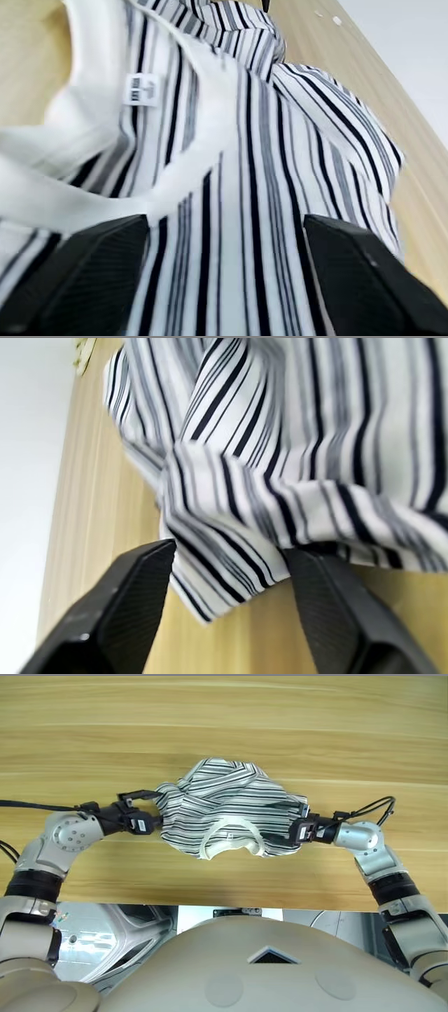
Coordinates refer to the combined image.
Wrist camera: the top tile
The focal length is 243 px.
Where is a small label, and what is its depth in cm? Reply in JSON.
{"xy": [142, 87], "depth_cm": 14.6}
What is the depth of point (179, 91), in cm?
15.0
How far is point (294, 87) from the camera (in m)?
0.214
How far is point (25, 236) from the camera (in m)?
0.091
